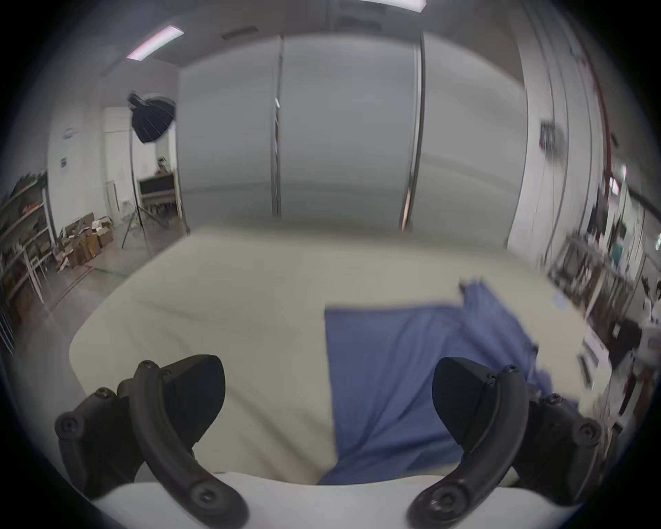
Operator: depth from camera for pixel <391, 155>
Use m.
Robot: Maybe 1.220m.
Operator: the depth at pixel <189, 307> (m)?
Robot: Maybe 0.417m.
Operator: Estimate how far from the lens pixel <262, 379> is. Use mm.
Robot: It's about 301mm away.
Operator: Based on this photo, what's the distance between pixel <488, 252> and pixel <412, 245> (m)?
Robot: approx 0.521m
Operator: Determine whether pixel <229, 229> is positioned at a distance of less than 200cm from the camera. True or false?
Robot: true
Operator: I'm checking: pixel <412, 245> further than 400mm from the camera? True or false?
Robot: true
